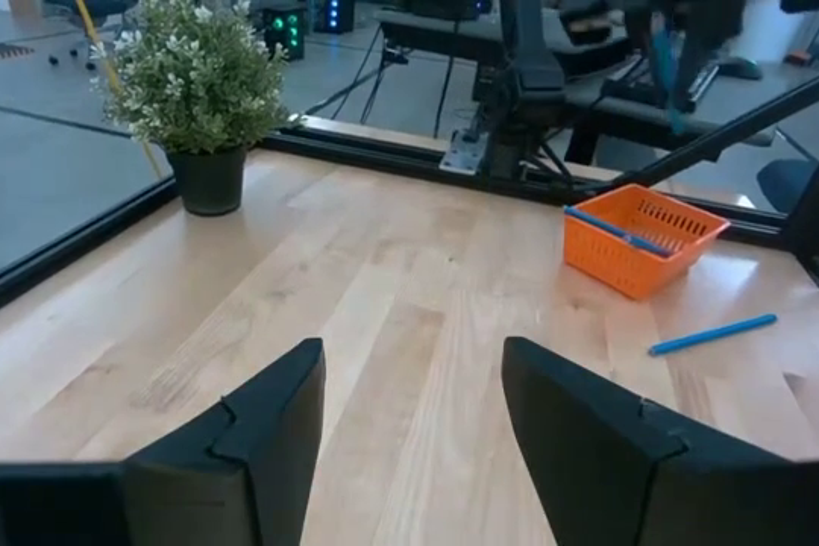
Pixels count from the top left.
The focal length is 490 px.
Across and up/down, how far is the potted plant from where the TCP is pointing? Answer in a sentence. To aim the arm at the potted plant, jog it 17.2 centimeters to the left and 5.2 centimeters up.
What forward advance puts the fingertips level with the potted plant? Answer in a sentence. Only counting the approach direction, the potted plant is forward of the fingertip plane by 37.1 centimeters.
Does the blue pen @ (678, 343) sit on the left-hand side of the gripper in this picture? Yes or no? No.
How much does the wrist need to advance for the fingertips to be even with the blue pen @ (678, 343)? Answer in a sentence. The remaining forward travel before the fingers are even with the blue pen @ (678, 343) is 28.3 centimeters.
